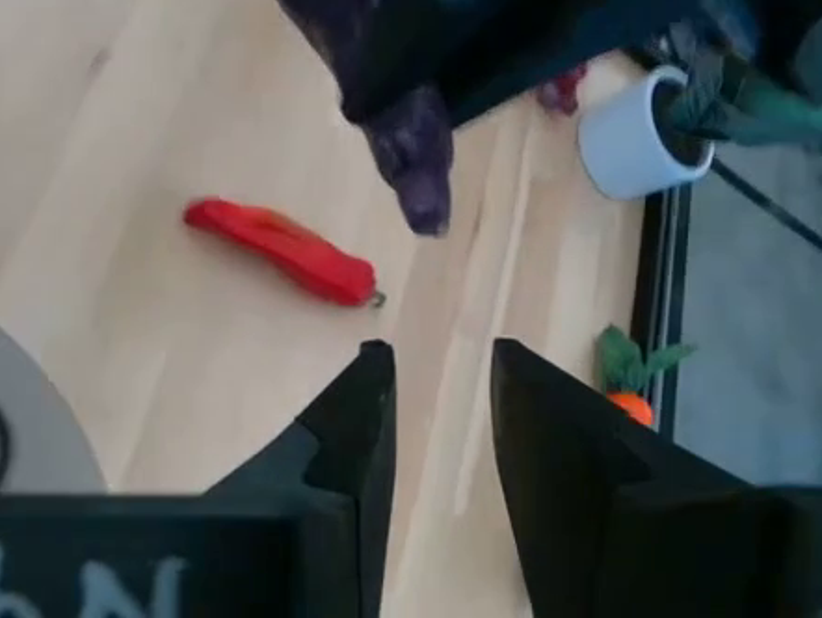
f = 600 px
Query: Is my end effector aligned on the red pepper inside 4 centimeters? Write 1 for yes and 0 for no.
Result: 0
Query: how much further forward from the gripper tips to the red pepper
Give it in centimeters. Digits only.
Result: 25.1
